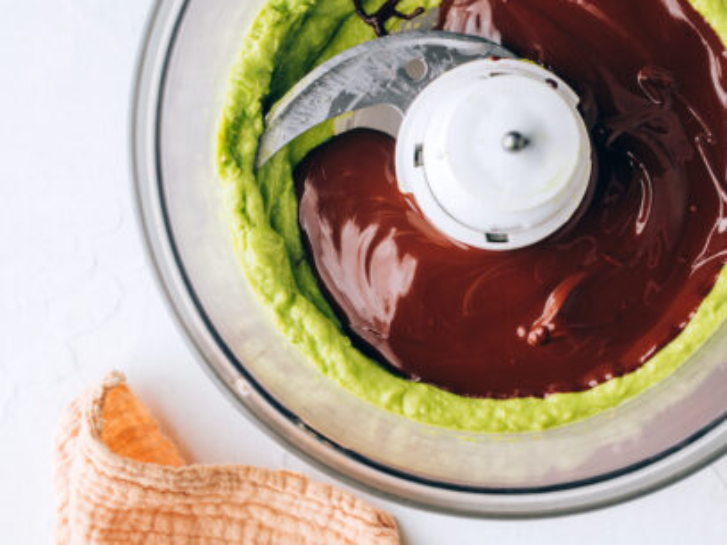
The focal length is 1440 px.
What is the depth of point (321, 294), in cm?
38.8
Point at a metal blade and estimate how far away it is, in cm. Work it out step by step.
Position in the image: (369, 84)
Opposite edges: (261, 138), (487, 40)
Size in pixels = sqrt((487 - 261)^2 + (138 - 40)^2) = 246 px
True size ≈ 6.5 cm
Distance from the camera = focal length * true size / size in pixels = 1440 * 6.5 / 246 = 38.0 cm
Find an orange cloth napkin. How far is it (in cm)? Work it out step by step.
Position in the image: (180, 494)
Opposite edges: (56, 458), (398, 540)
Size in pixels = sqrt((398 - 56)^2 + (540 - 458)^2) = 352 px
True size ≈ 9.9 cm
Distance from the camera = focal length * true size / size in pixels = 1440 * 9.9 / 352 = 40.5 cm
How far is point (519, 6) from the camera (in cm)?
38.3
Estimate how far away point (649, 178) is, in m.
0.383
